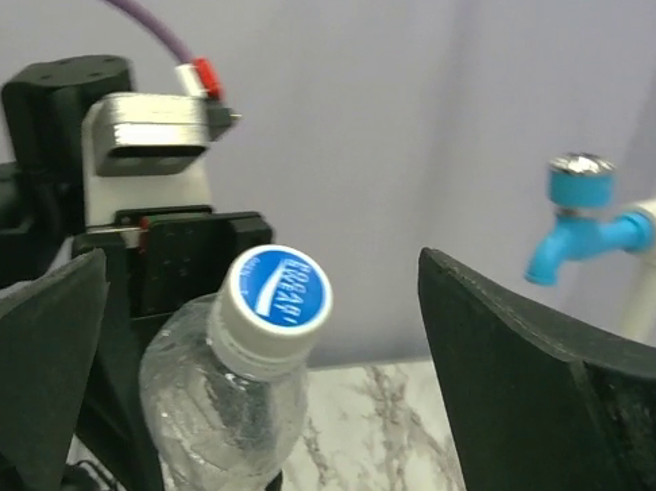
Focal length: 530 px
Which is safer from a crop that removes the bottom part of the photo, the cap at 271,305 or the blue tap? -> The blue tap.
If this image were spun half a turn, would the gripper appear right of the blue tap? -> Yes.
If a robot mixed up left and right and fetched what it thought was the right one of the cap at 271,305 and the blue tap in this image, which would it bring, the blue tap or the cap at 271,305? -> The cap.
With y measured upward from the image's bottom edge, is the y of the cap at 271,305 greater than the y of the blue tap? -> No.
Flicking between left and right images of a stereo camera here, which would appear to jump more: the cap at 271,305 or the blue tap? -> The cap.
